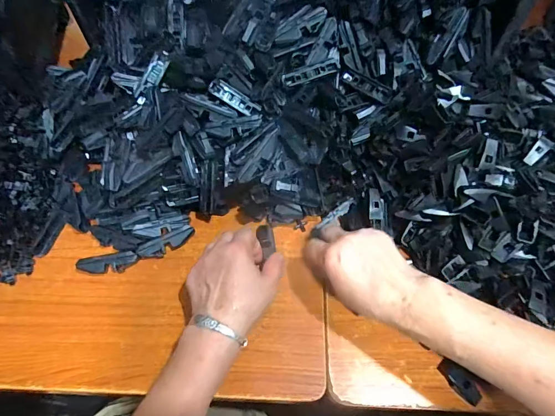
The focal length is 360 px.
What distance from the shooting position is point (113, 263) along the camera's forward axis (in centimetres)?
44.0

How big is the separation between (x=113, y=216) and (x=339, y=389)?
341 millimetres

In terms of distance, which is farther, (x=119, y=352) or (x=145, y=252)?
(x=145, y=252)

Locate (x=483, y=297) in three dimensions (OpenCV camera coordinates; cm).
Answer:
(22.3, 9.7, 38.4)

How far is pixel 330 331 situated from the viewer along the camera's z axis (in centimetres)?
39.4

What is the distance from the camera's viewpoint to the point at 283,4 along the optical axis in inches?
18.96

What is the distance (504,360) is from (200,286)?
0.270m

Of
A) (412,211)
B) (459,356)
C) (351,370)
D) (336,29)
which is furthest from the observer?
(336,29)

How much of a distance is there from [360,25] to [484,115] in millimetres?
194

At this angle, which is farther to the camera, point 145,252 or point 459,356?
point 145,252

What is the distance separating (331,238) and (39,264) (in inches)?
14.78

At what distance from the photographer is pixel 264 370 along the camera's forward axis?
14.88 inches

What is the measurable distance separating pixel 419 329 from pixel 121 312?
0.329 m

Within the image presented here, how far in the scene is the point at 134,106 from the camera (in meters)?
0.471

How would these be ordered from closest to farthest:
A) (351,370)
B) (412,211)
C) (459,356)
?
(459,356)
(351,370)
(412,211)

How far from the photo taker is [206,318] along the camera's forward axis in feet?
1.096

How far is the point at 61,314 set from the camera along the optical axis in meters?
0.425

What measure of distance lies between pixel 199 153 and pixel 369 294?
0.267m

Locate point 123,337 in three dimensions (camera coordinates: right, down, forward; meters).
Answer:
(-0.176, 0.148, 0.406)

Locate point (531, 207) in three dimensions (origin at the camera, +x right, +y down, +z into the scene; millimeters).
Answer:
(290, 0, 406)

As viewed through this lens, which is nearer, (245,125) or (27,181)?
(245,125)

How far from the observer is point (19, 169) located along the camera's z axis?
0.501m

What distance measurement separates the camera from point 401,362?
0.375m
